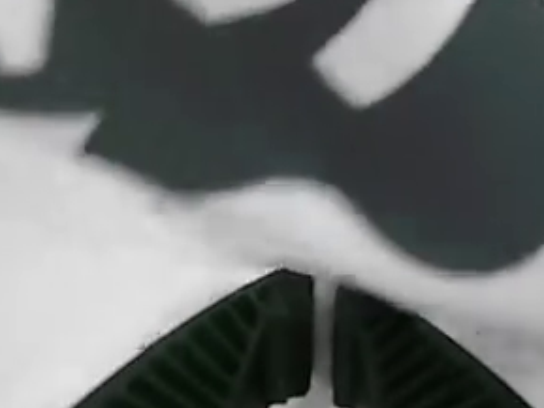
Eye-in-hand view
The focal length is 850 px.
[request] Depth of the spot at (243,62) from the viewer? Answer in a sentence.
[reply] The image puts the spot at (243,62) at a depth of 13.4 cm.
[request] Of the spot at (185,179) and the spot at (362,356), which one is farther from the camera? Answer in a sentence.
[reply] Comparing the spot at (362,356) with the spot at (185,179), the object at greater depth is the spot at (185,179).
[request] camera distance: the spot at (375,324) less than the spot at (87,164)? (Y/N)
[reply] Y
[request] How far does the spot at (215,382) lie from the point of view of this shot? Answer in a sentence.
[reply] From the lens, the spot at (215,382) is about 10.6 cm away.
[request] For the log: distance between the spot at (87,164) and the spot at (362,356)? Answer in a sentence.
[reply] From the spot at (87,164) to the spot at (362,356) it is 5.9 cm.
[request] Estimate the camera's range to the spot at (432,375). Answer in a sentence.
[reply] The spot at (432,375) lies at roughly 10.6 cm from the camera.
